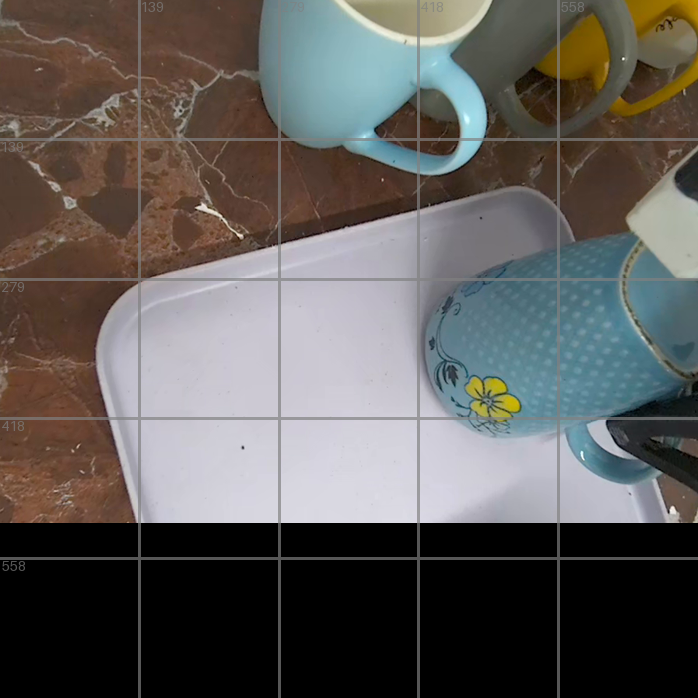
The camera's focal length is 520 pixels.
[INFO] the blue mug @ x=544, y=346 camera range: 219 millimeters
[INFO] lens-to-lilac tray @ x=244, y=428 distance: 238 millimeters
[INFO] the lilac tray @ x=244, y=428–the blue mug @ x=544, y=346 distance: 136 millimeters
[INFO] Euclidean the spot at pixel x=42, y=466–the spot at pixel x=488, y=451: 220 millimeters
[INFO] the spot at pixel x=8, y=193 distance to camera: 229 millimeters
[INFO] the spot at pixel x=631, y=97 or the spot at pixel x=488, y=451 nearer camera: The spot at pixel x=488, y=451
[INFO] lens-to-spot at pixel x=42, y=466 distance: 205 millimeters
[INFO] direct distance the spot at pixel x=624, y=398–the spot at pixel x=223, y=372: 170 millimeters
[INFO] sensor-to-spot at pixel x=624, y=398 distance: 212 millimeters
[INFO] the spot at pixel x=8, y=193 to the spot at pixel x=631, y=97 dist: 390 millimeters
